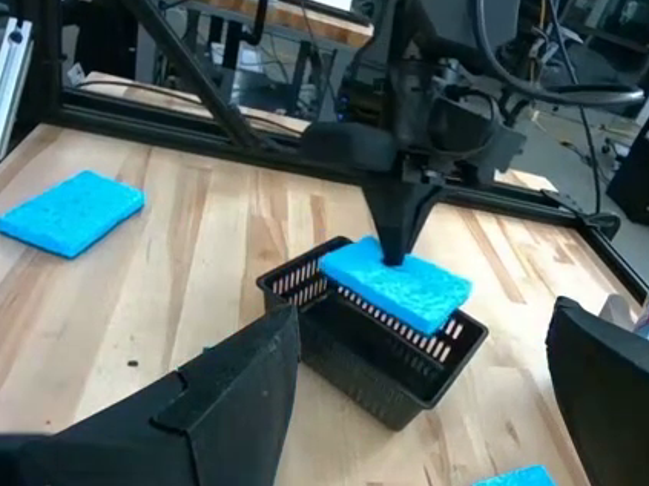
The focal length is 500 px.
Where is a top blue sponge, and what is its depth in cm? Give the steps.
Position in the image: (65, 220)
Opposite edges: (26, 242), (129, 187)
Size in the image = √((129 - 26)² + (242 - 187)²) = 117 px
Actual size ≈ 10.4 cm
Distance = focal length × actual size / size in the image = 500 × 10.4 / 117 = 44.4 cm
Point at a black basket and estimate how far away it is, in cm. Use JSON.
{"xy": [415, 359], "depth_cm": 42.0}
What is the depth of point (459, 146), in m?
0.35
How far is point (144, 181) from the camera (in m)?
0.51
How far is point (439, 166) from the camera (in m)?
0.38
